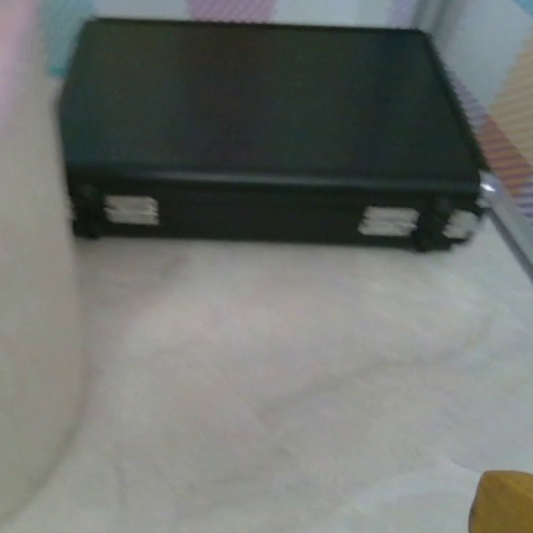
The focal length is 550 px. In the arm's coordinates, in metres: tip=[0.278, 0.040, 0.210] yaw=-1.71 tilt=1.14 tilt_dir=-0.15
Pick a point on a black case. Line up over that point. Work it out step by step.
Black case: at (251, 102)
Going straight down, the gripper lands: below the picture
Gap right in the picture ≈ 0.046 m
Gap up in the picture ≈ 0.321 m
Picture right, in the arm's axes = (cos(yaw), sin(yaw)) = (cos(-1.71), sin(-1.71)) = (-0.139, -0.990)
Picture up, in the arm's axes = (-sin(yaw), cos(yaw)) = (0.990, -0.139)
Move = gap right × picture right + gap up × picture up = 0.046 × (-0.139, -0.990) + 0.321 × (0.990, -0.139) = (0.311, -0.090) m
New position = tip + move = (0.278, 0.040) + (0.311, -0.090) = (0.589, -0.050) m
Length of the move = √(0.311² + (-0.090)²) = 0.324 m
Lined up already (within 0.02 m)? 0.324 ≥ 0.02, so no
